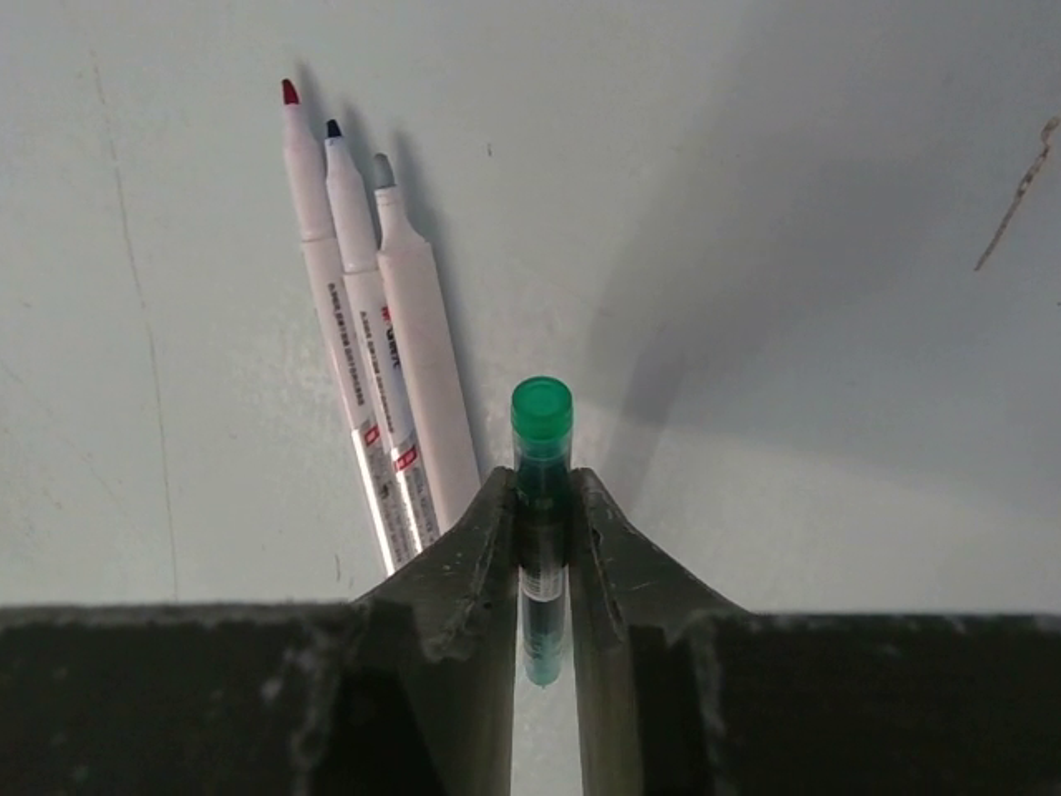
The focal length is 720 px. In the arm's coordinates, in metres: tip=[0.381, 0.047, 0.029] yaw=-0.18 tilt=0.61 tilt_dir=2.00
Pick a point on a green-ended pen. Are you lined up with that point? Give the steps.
Green-ended pen: at (542, 405)
Going straight down, the gripper lands at: (580, 440)
Error right in the image ≈ 0.009 m, ignoring height (the point only appears left of the landing spot because of the viewpoint)
Error up in the image ≈ 0.028 m
Image right, in the arm's axes = (cos(yaw), sin(yaw)) = (cos(-0.18), sin(-0.18)) = (0.984, -0.179)
Image up, in the arm's axes = (-sin(yaw), cos(yaw)) = (0.179, 0.984)
Move = error right × image right + error up × image up = 0.009 × (0.984, -0.179) + 0.028 × (0.179, 0.984) = (0.014, 0.026) m
New position = tip + move = (0.381, 0.047) + (0.014, 0.026) = (0.395, 0.073) m
Distance to move = √(0.014² + 0.026²) = 0.030 m
Lined up (within 0.02 m)? 0.030 ≥ 0.02, so no
